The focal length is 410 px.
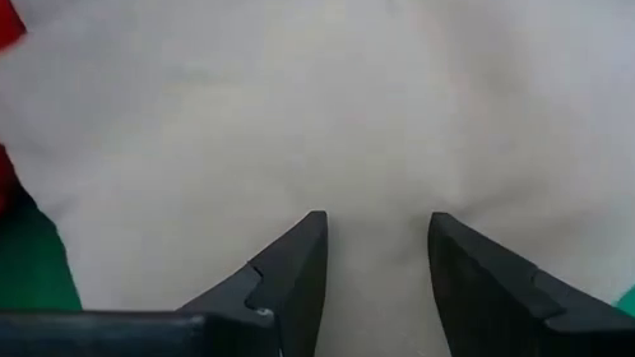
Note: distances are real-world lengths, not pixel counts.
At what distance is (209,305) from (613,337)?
51 mm

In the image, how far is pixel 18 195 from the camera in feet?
0.624

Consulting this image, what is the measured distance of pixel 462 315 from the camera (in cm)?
8.2

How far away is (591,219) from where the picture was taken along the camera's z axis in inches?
4.77

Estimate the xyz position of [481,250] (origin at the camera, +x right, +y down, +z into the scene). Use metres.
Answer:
(0.032, 0.014, 0.079)

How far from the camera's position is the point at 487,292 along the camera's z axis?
2.75 inches

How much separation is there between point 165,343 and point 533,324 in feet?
0.157

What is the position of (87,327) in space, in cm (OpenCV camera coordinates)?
(-2.0, 1.3, 3.6)

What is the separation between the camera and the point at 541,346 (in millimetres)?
55

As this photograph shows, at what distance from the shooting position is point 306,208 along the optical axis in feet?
0.435

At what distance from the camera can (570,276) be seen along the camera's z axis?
120 mm

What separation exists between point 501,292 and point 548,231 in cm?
6.9

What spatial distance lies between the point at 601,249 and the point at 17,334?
5.51 inches

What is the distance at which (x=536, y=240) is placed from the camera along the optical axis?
12.2 centimetres

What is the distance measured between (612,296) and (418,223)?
2.36 inches

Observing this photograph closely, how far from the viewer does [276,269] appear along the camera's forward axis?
74 millimetres

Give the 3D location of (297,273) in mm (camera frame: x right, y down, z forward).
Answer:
(-3, 16, 72)
